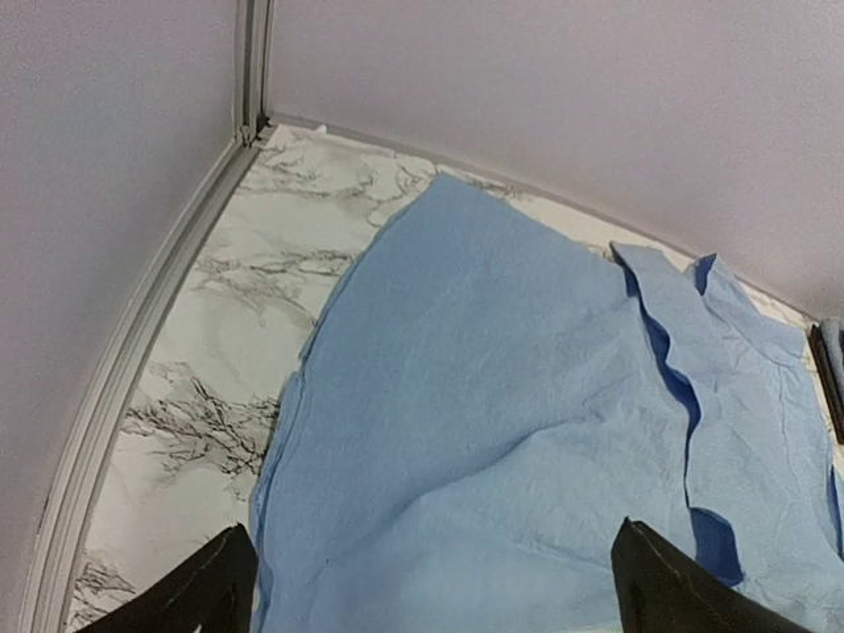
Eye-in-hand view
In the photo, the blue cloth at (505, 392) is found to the right of the gripper.
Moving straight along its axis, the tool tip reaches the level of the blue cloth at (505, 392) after 237mm.
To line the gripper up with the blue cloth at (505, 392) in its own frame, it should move 59mm right and 110mm down.
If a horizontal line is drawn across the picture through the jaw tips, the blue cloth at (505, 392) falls above it.
